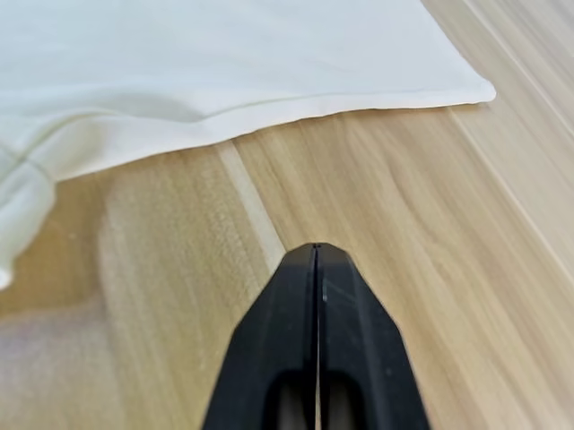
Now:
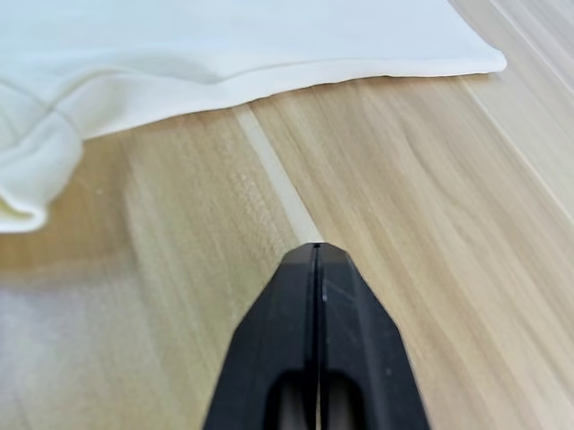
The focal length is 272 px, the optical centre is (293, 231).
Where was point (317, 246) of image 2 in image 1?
on the gripper
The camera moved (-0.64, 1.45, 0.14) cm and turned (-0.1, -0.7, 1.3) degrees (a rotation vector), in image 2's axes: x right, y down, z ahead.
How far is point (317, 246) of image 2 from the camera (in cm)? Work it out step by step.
In image 1: it moves with the camera, so can't triangulate
Depth by eye ≈ 10.2 cm
